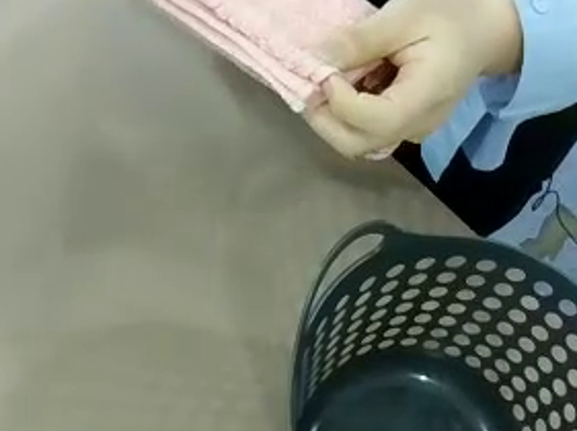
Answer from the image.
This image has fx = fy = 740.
[request] how far the surface at <518, 269> from the surface at <132, 66>
Use millimetres. No need to be exact. Answer in JSON.
[reply] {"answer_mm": 469}
[request] Work out how far the surface at <189, 113> is from the camera's viewpoint. Use millimetres. No need to be exact. Answer in JSON.
[reply] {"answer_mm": 748}
[request] If I'm looking through this camera, how far away is the surface at <491, 393> (millimetres)? No need to be exact. Answer in JSON.
[reply] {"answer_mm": 601}
[request] For the surface at <489, 298> and the surface at <132, 66>, which is farther from the camera? Answer in JSON.
[reply] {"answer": "surface at <132, 66>"}
